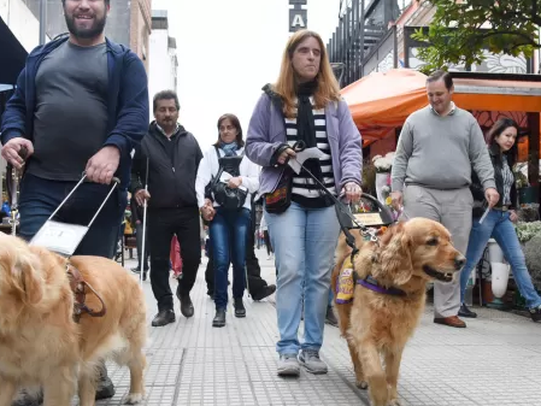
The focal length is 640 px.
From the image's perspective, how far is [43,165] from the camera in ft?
11.4

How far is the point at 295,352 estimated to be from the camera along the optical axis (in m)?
4.21

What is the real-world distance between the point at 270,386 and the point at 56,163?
72.9 inches

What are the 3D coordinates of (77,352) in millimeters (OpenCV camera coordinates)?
(-825, 640, 2699)

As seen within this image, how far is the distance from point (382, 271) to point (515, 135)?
4362 mm

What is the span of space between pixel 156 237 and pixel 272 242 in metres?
2.18

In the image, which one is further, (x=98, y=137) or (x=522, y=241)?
(x=522, y=241)

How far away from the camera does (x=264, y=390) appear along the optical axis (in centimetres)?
382

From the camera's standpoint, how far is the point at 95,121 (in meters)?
3.54

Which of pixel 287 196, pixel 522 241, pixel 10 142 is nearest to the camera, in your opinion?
pixel 10 142

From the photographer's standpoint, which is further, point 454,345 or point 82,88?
point 454,345

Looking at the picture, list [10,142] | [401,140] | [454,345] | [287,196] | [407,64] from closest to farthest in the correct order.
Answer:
[10,142] < [287,196] < [454,345] < [401,140] < [407,64]

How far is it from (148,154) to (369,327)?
3.55 meters

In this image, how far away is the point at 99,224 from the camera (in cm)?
366

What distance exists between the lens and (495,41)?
8346mm

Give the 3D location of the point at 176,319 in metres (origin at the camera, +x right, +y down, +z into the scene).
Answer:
(-0.99, 1.24, 6.73)

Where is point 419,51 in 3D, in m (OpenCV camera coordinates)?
(2.18, -2.22, 9.48)

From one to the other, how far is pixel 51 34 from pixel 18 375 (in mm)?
36832

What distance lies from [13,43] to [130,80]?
122 inches

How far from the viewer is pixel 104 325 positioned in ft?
9.69

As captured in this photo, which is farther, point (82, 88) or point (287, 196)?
point (287, 196)

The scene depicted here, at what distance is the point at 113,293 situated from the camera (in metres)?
3.06

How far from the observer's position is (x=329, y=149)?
4.45 m
